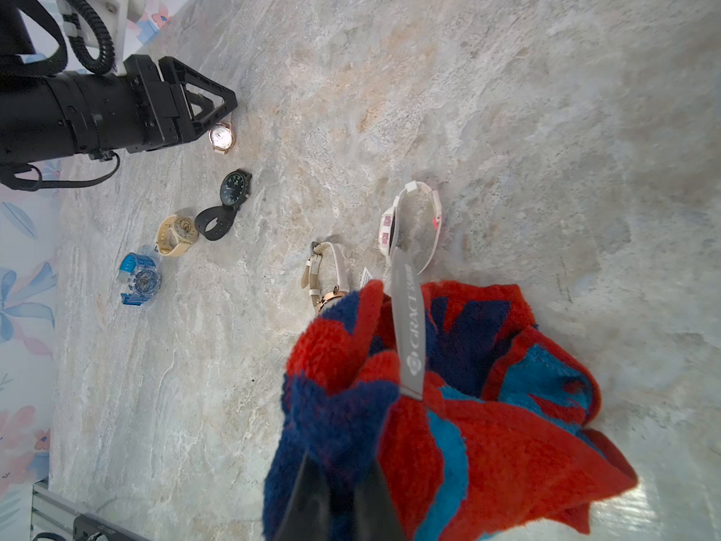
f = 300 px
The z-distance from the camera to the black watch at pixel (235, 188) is 0.353 m.
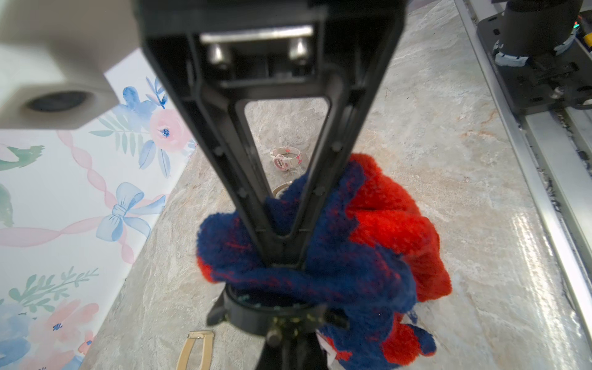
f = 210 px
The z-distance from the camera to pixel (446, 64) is 0.327 m.
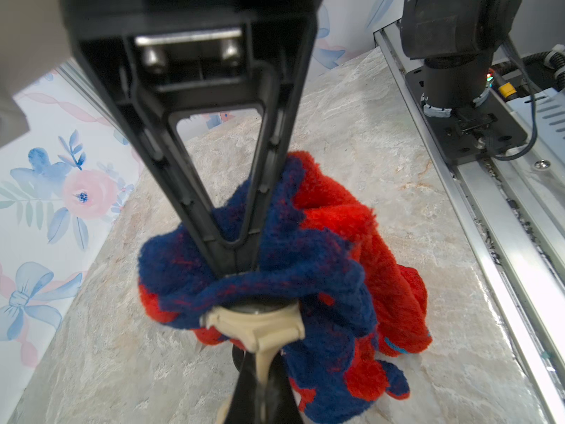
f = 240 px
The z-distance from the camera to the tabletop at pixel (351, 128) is 0.392 m.
